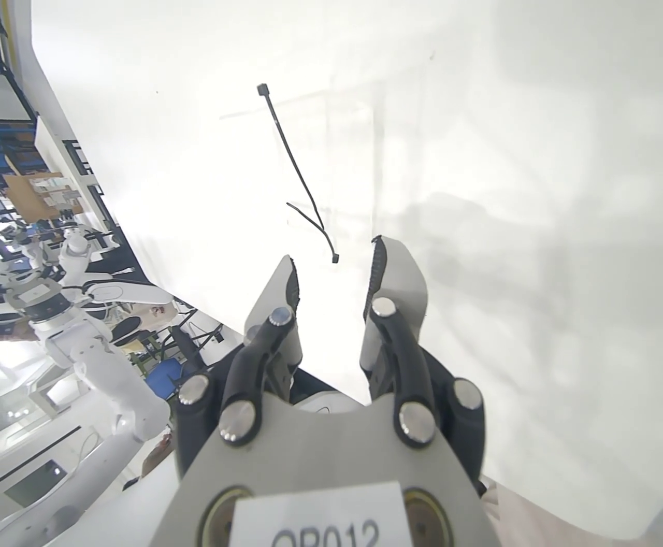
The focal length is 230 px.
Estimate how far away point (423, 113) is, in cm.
11.7
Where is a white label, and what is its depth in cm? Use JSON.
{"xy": [366, 515], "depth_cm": 4.3}
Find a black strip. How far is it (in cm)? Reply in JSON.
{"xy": [76, 428], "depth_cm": 344.4}
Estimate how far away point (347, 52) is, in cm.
12.8
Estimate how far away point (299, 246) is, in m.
0.223
